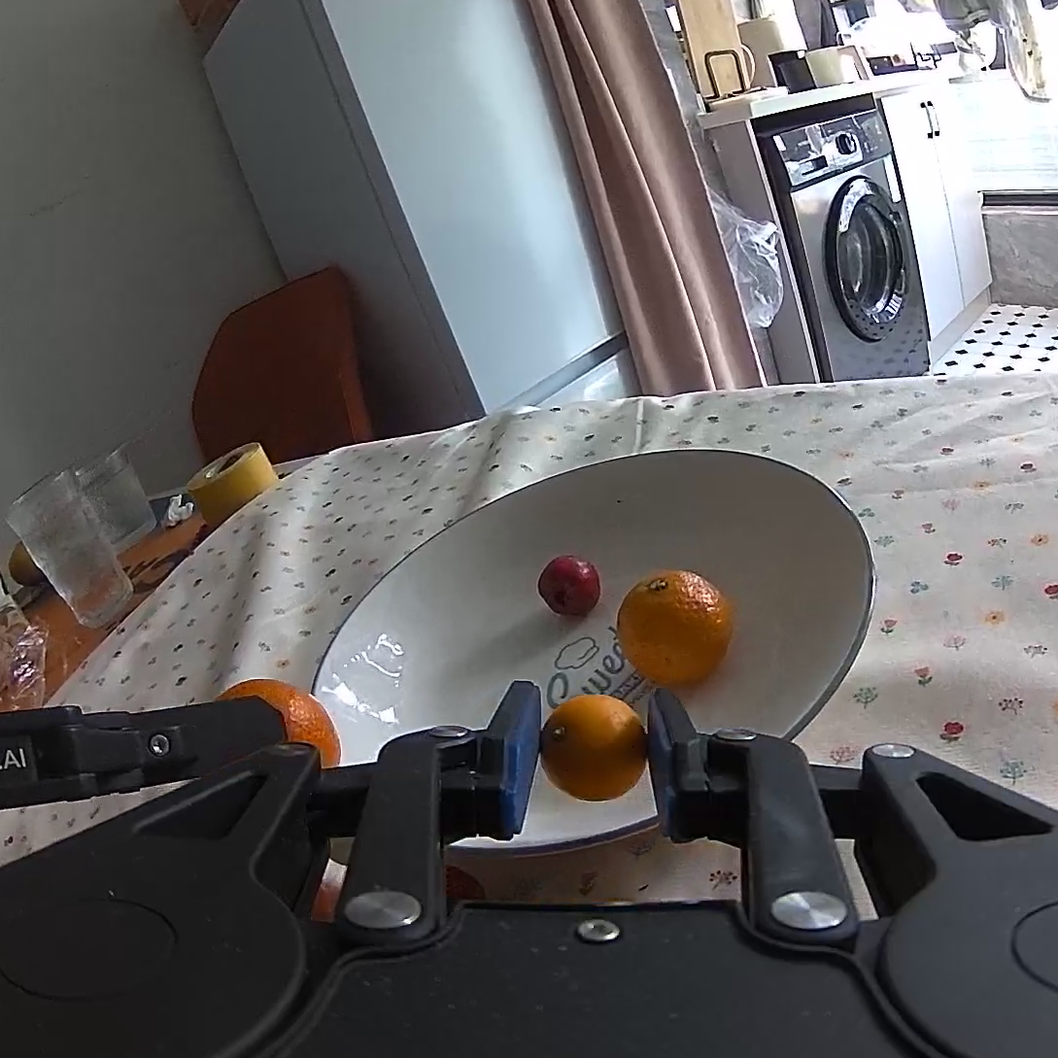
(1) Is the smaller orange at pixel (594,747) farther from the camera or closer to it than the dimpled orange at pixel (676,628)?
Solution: Closer
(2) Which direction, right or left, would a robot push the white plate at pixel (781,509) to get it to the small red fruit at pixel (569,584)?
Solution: Left
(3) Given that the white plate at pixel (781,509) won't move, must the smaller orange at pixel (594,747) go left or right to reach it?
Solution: Right
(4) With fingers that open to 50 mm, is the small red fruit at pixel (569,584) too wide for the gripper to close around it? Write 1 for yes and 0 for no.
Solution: 0
